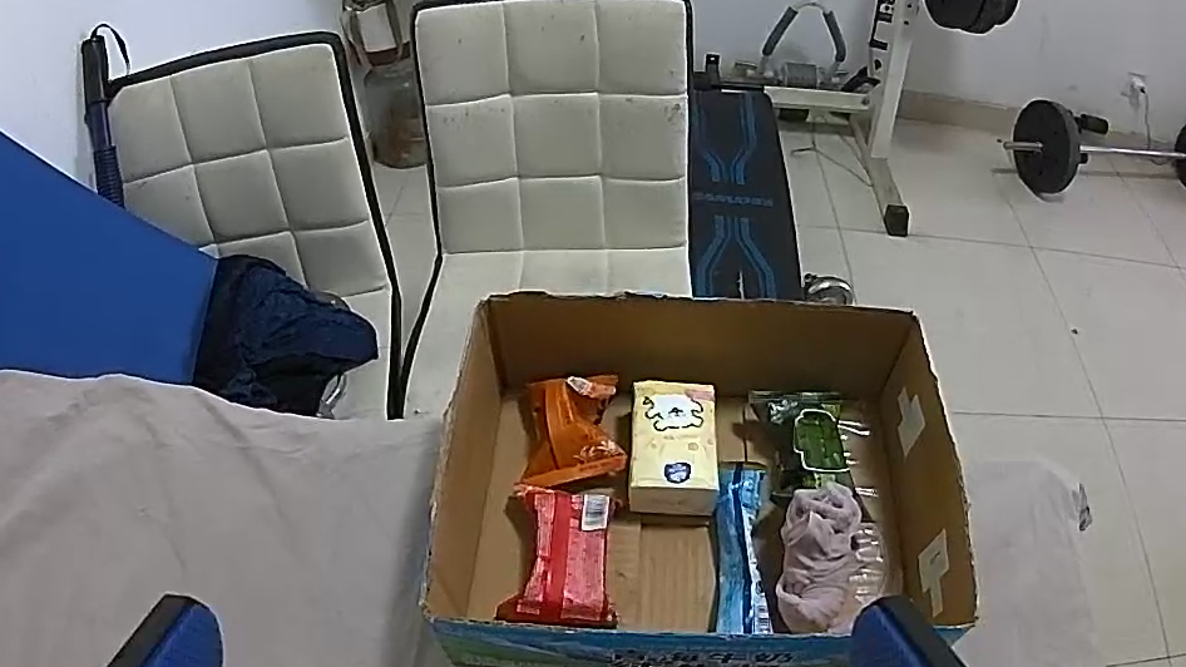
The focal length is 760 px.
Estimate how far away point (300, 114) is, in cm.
102.3
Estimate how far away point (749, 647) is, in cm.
41.1
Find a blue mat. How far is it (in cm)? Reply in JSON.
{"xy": [50, 261], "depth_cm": 83.8}
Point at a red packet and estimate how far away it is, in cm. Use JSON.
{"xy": [561, 558], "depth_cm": 50.7}
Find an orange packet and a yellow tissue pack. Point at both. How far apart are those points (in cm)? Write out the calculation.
Orange packet: pixel (571, 433), depth ≈ 56.6 cm
Yellow tissue pack: pixel (671, 448), depth ≈ 55.5 cm
Gap in the image plane ≈ 7.5 cm
Depth gap = 56.6 - 55.5 = 1.1 cm
Total distance = sqrt(gap in the image plane^2 + depth gap^2) = sqrt(7.5^2 + 1.1^2) = 7.6 cm
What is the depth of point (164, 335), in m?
1.004
